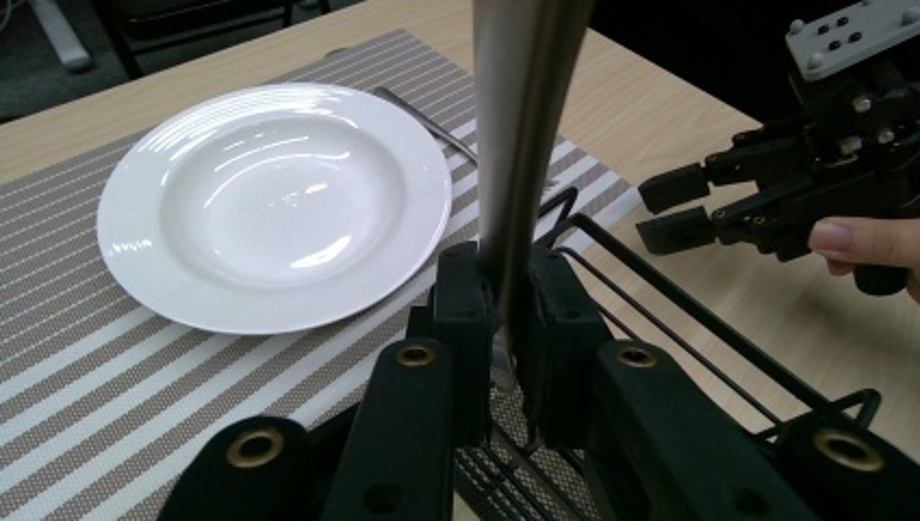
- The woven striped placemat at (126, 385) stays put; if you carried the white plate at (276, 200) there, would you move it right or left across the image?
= left
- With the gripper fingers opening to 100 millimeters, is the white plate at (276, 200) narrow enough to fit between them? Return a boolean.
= false
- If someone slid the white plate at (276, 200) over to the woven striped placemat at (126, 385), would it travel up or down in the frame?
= down
